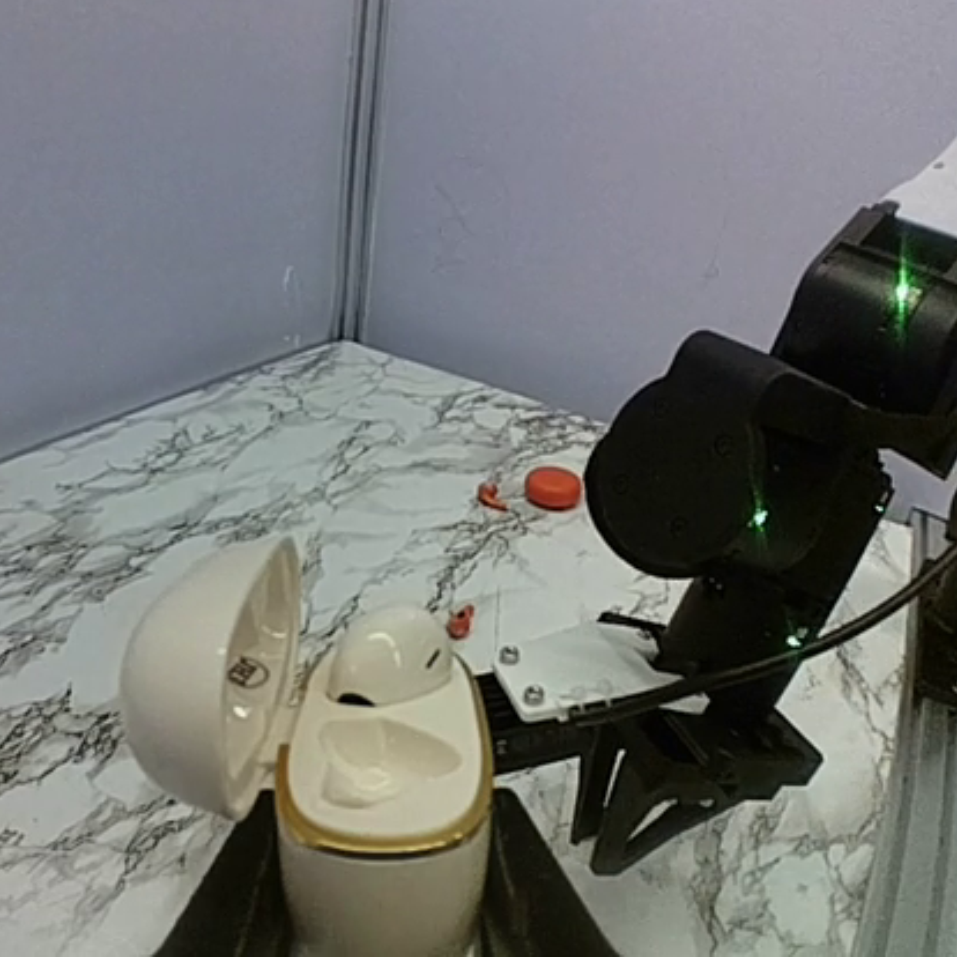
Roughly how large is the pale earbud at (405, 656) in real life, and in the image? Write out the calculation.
Actual size ≈ 1.5 cm
Edge pixels: (336, 656), (451, 656)
Size in pixels = 451 - 336 = 115 px
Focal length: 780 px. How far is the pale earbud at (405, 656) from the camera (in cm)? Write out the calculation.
Depth = focal length · actual size / size in pixels = 780 · 1.5 / 115 = 10.2 cm
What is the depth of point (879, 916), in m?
0.28
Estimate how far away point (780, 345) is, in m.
0.27
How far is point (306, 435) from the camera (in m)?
0.73
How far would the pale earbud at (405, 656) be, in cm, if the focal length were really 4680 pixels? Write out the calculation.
Depth = focal length · actual size / size in pixels = 4680 · 1.5 / 115 = 61.0 cm
